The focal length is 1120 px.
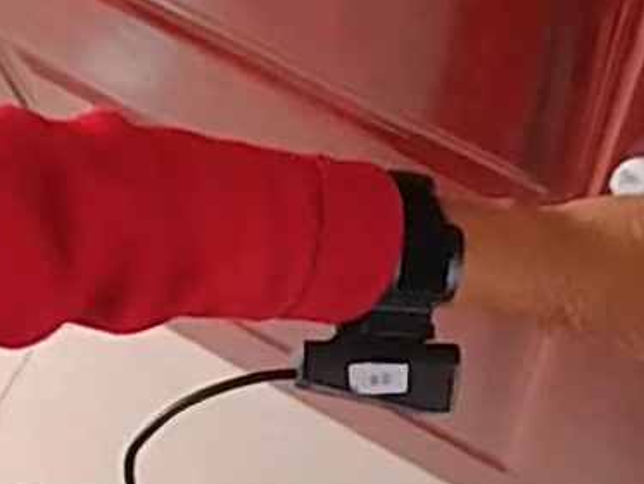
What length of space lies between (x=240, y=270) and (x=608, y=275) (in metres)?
0.171

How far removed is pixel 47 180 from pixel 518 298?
8.55 inches

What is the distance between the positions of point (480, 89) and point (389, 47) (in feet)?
0.170

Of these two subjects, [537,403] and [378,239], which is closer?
[378,239]

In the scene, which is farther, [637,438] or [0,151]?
[637,438]

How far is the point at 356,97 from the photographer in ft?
2.095

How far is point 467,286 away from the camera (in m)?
0.478

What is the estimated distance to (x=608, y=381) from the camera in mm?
1021

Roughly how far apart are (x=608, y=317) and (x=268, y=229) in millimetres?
164

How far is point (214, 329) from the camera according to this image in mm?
1309

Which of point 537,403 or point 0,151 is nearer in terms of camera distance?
point 0,151

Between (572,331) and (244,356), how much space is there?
0.847 m

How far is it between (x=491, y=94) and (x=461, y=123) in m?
0.040

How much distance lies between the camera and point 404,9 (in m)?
0.537

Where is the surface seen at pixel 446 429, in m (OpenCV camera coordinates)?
(0.128, 0.194, 1.152)

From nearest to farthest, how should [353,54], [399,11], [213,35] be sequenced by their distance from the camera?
[399,11], [353,54], [213,35]

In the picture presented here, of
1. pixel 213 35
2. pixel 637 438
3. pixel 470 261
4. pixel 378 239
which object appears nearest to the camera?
pixel 378 239

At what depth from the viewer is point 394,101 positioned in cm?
61.7

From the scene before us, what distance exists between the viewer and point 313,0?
1.909 ft

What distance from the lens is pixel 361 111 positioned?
64.4 centimetres

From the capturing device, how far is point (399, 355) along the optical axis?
18.60 inches

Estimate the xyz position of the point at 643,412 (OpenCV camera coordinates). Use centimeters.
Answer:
(30.0, 15.9, 102.5)

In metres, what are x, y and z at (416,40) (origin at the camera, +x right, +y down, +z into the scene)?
(0.047, -0.100, 0.557)
